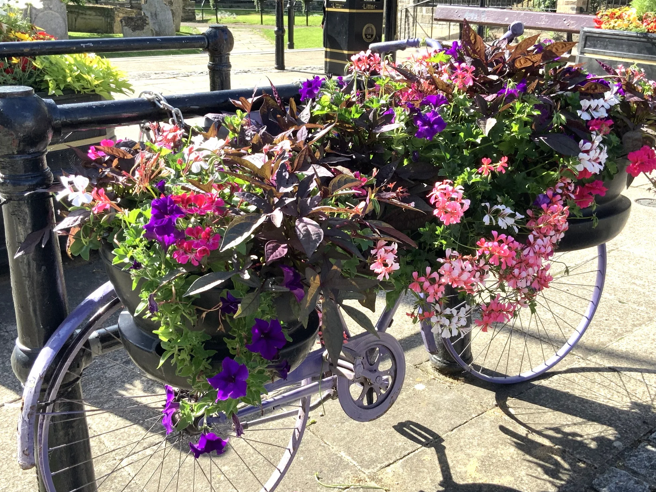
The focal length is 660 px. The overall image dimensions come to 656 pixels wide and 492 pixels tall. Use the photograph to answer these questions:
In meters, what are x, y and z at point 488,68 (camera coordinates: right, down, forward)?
(0.55, -0.62, 2.29)

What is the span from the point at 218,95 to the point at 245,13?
3437cm

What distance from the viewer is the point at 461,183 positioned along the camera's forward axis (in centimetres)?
199

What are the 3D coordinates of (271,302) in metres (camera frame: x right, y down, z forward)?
(-0.14, 0.14, 1.59)

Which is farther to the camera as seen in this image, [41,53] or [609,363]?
[609,363]

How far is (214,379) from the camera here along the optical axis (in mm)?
1586

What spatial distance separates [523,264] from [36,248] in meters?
1.46

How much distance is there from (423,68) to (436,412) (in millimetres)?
1627

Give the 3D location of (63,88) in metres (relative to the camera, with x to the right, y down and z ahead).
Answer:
(-1.83, -1.09, 4.59)

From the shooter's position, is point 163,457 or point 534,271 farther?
point 163,457

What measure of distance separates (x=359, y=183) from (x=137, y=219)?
54 cm

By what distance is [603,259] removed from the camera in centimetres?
340

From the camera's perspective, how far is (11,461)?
273 cm

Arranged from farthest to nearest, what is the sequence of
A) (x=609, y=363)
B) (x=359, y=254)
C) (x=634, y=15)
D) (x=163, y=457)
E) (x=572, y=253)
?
(x=634, y=15)
(x=572, y=253)
(x=609, y=363)
(x=163, y=457)
(x=359, y=254)

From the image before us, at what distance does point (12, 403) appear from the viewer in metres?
2.61

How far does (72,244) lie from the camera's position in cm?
169

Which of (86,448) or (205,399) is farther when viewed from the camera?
(86,448)

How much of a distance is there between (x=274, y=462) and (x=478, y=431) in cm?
94

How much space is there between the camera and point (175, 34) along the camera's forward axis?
21982 mm

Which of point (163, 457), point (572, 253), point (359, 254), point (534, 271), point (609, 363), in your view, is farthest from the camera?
point (572, 253)

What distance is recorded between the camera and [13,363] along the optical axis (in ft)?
6.68

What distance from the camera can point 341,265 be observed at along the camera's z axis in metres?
1.61

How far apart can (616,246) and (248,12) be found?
32382 mm
